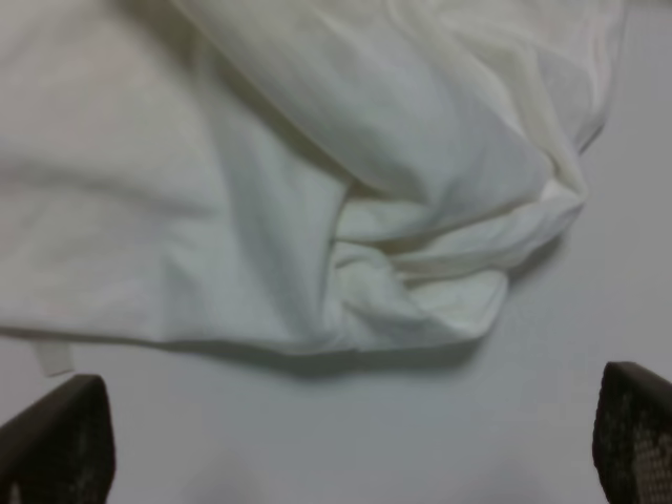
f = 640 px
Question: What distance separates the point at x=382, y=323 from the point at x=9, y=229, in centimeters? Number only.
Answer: 12.8

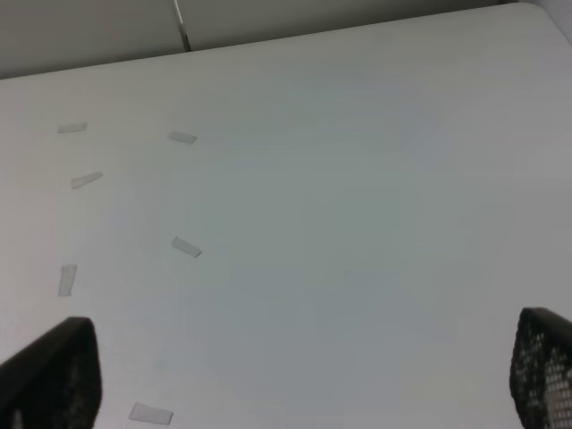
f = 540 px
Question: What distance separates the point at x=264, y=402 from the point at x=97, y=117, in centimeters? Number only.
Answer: 39.2

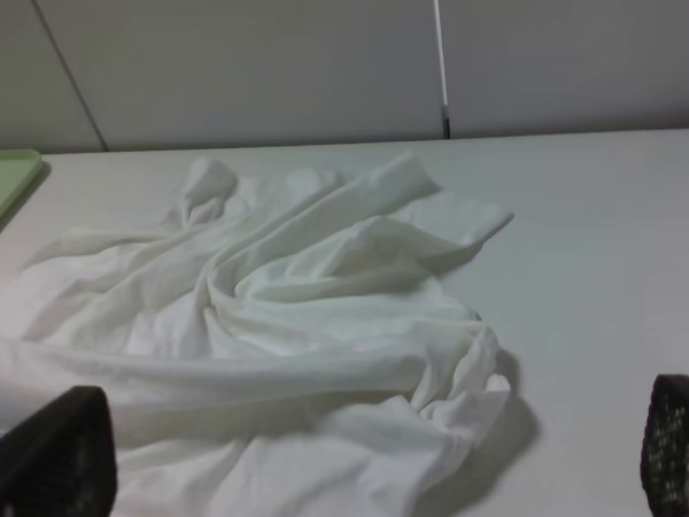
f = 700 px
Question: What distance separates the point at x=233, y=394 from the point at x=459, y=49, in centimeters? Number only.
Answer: 40.6

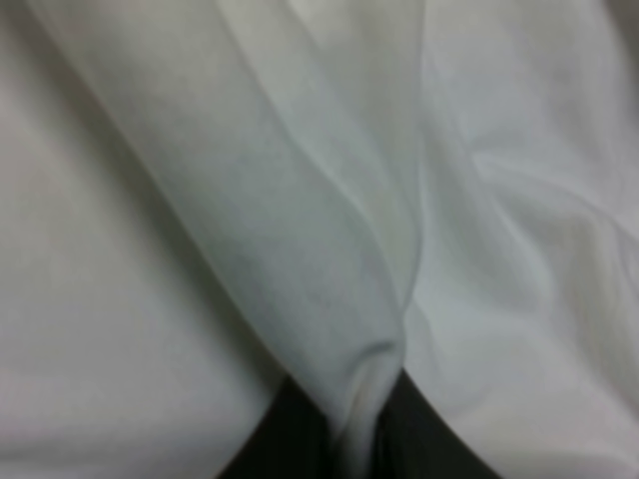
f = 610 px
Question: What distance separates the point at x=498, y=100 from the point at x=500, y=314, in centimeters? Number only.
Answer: 5.8

